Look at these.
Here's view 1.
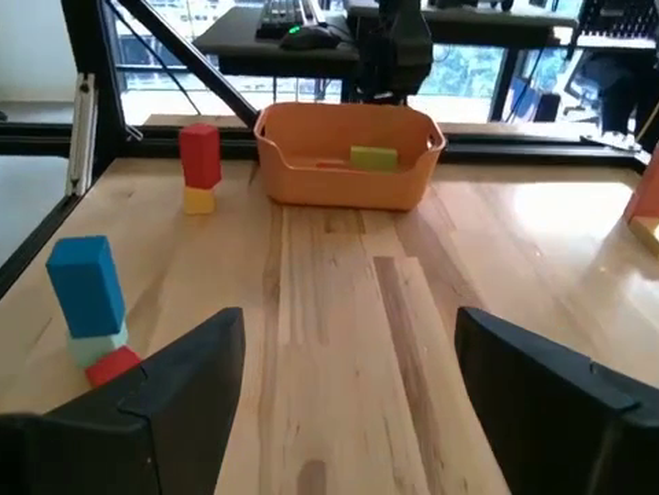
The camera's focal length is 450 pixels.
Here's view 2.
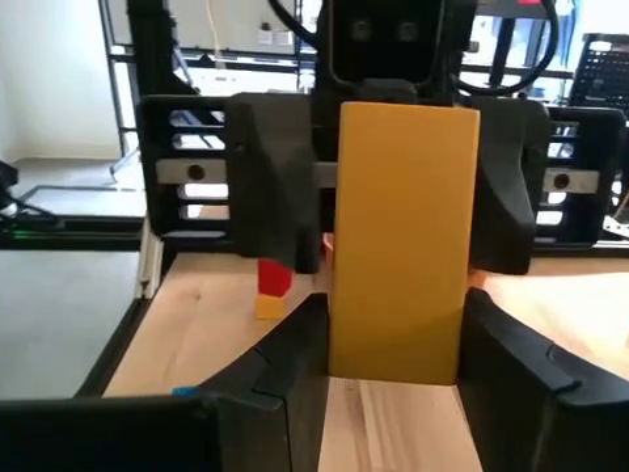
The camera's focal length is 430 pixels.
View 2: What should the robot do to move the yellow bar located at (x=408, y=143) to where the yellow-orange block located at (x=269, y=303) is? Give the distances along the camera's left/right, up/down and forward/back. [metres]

Left 0.11 m, down 0.09 m, forward 0.38 m

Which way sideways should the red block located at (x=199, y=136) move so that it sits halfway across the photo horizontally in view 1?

Right

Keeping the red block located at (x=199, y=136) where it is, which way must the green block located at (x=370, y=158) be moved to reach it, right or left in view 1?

Left

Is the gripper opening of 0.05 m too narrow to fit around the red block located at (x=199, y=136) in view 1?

No

